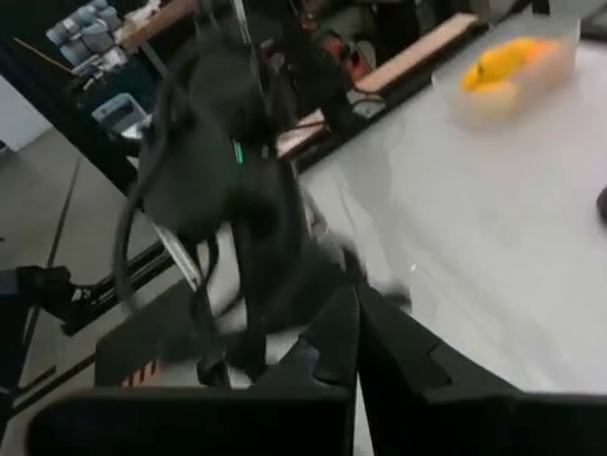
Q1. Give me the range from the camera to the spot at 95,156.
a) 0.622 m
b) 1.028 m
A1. a

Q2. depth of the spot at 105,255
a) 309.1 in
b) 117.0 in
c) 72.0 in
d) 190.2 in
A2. b

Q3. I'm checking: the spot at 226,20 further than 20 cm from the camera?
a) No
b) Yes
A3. b

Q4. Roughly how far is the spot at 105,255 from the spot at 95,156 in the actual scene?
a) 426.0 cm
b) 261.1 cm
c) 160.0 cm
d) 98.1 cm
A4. b

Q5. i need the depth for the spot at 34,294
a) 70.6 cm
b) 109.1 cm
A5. a

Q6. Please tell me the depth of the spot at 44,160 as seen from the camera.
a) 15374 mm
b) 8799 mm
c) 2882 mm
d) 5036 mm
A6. d

